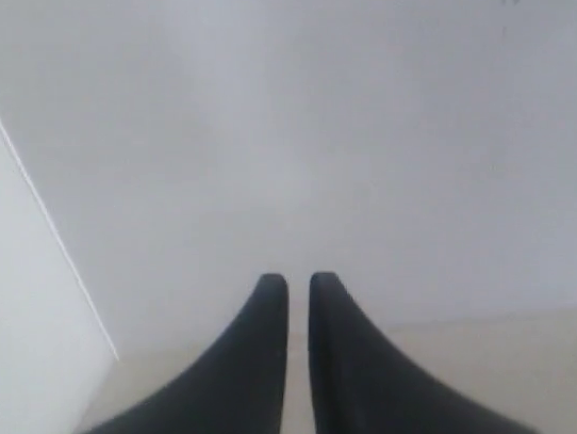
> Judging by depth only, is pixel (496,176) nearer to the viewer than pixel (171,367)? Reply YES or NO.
YES
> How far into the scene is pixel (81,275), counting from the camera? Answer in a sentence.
The camera is 26.1 inches from pixel (81,275).
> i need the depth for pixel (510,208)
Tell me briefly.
20.4 inches from the camera.
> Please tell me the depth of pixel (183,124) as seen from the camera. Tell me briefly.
Somewhere near 21.1 inches.
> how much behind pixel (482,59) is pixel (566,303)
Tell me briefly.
4.2 inches behind.
